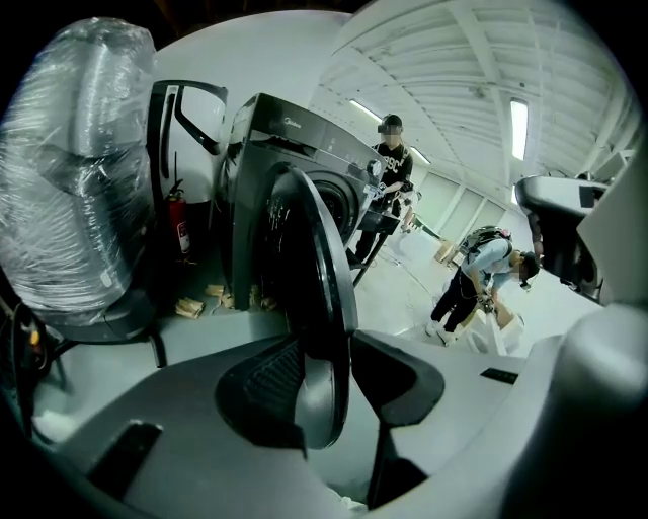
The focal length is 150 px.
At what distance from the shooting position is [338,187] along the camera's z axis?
526 millimetres

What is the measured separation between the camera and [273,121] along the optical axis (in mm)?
288

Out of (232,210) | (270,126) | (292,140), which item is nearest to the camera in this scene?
(270,126)

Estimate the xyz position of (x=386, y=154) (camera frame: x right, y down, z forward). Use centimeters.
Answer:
(57.7, -98.5, 123.2)

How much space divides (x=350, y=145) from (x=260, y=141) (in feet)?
0.942

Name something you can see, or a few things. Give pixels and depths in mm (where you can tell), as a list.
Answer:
- washing machine (288, 137): 330 mm
- door (322, 295)

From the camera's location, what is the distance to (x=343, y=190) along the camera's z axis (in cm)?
55.1

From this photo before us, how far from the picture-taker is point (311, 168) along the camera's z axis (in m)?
0.421

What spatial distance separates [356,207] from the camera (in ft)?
2.165

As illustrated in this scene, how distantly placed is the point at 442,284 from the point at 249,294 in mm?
3535

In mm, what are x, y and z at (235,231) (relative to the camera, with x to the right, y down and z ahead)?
(-270, -81, 419)

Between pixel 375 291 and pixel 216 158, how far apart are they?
1899 mm

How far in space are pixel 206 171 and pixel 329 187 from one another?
89.8 cm

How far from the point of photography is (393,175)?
50.15 inches

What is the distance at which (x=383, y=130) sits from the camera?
3.433 ft

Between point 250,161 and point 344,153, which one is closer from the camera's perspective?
point 250,161

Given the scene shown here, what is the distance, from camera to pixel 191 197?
79.5 cm

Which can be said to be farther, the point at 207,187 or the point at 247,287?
the point at 207,187
